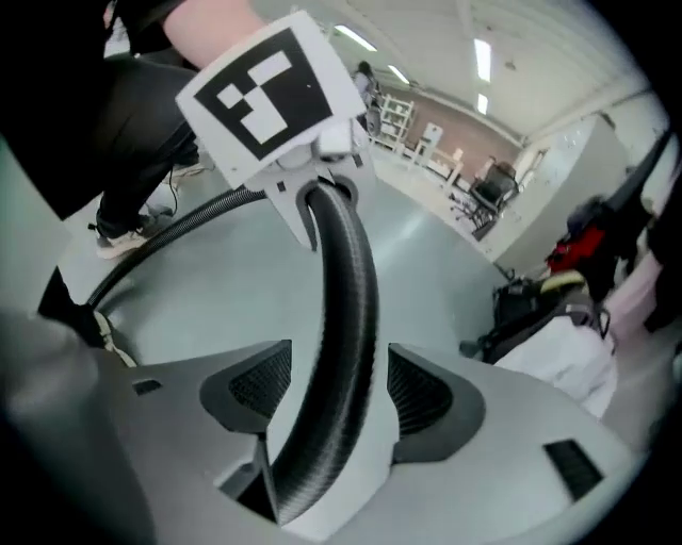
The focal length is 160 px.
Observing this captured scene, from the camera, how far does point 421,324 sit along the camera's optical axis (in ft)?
1.45

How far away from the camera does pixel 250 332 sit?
311 millimetres

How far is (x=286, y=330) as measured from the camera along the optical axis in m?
0.34

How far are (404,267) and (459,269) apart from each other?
1.213ft

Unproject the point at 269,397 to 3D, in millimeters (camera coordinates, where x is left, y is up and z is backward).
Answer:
(35, -68, -66)

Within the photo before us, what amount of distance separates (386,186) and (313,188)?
1158 mm

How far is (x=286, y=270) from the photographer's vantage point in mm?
432

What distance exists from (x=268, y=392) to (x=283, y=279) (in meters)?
0.37

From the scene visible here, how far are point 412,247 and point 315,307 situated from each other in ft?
1.69

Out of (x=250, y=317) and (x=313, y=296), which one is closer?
(x=250, y=317)

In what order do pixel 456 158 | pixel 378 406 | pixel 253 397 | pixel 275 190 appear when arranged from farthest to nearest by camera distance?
pixel 456 158 → pixel 378 406 → pixel 275 190 → pixel 253 397

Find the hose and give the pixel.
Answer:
(345, 320)

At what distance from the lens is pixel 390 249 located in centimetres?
62.1

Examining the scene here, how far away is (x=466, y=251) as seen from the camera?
2.750ft

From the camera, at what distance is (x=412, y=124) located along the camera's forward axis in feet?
13.51

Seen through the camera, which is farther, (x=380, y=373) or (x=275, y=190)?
(x=380, y=373)

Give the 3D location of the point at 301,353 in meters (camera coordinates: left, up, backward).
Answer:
(0.077, -0.187, -0.316)

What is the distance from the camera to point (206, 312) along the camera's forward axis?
301 millimetres
